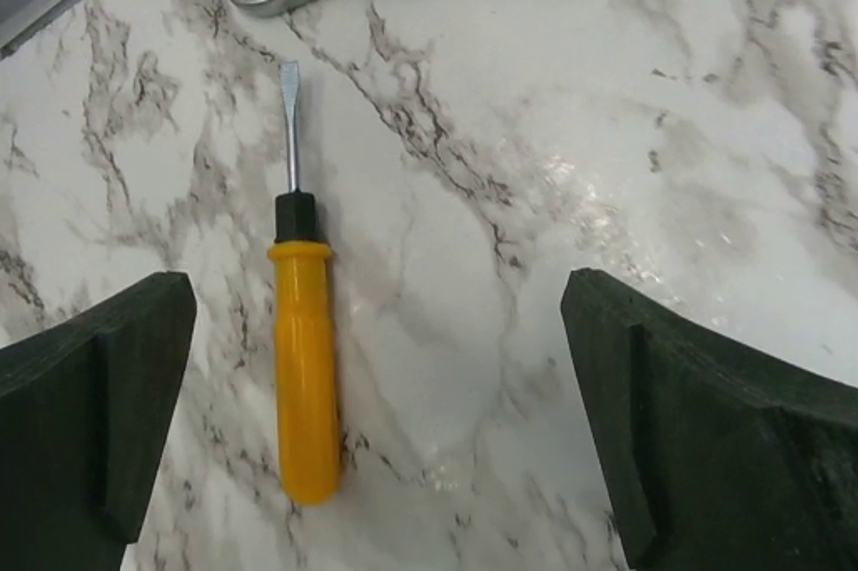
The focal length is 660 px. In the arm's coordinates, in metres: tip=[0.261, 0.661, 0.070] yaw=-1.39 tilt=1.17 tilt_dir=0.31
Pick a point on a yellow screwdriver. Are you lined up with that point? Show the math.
Yellow screwdriver: pixel (309, 439)
Where the gripper would land if lowered vertically: (430, 309)
Offset right in the image ≈ -0.033 m
Offset up in the image ≈ -0.036 m
Image right, in the arm's axes = (cos(yaw), sin(yaw)) = (cos(-1.39), sin(-1.39)) = (0.180, -0.984)
Image up, in the arm's axes = (-sin(yaw), cos(yaw)) = (0.984, 0.180)
Move = offset right × image right + offset up × image up = -0.033 × (0.180, -0.984) + (-0.036) × (0.984, 0.180) = (-0.041, 0.026) m
Target = tip + move = (0.261, 0.661) + (-0.041, 0.026) = (0.220, 0.687) m
Length of the move = √((-0.041)² + 0.026²) = 0.049 m
Lined up (within 0.02 m)? 0.049 ≥ 0.02, so no
